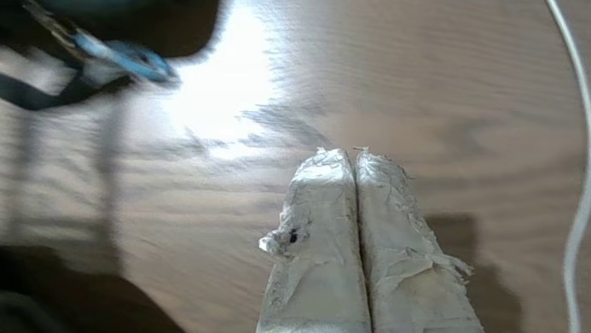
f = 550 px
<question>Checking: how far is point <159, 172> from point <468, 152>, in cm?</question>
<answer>31.9</answer>
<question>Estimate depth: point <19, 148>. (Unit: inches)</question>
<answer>22.3</answer>
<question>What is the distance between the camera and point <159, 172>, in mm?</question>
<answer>566</answer>
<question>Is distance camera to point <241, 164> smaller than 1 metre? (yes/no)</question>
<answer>Yes.</answer>
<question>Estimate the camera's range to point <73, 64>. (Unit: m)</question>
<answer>0.553</answer>
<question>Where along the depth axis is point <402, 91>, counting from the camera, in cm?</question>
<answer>55.8</answer>
